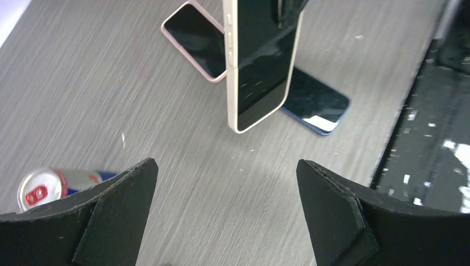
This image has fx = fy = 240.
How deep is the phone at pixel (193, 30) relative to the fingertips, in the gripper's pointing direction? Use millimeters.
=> 319 mm
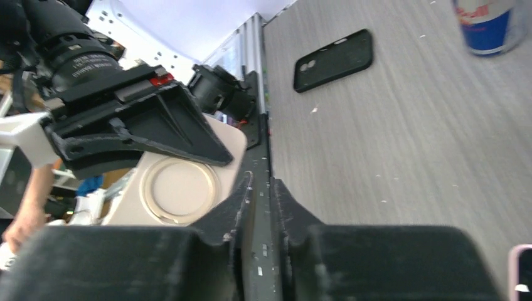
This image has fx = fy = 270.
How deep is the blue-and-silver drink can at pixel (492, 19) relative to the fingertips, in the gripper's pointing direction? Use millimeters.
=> 188 mm
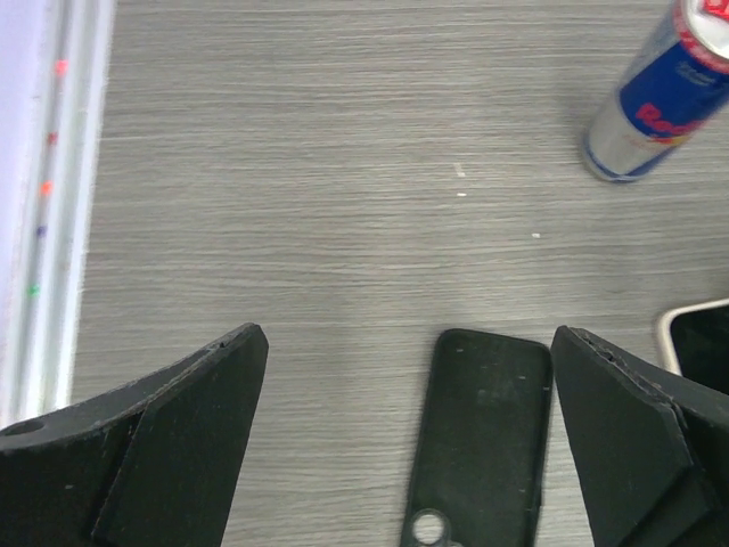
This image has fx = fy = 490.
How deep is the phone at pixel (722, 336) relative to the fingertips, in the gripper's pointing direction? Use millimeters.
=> 83 mm
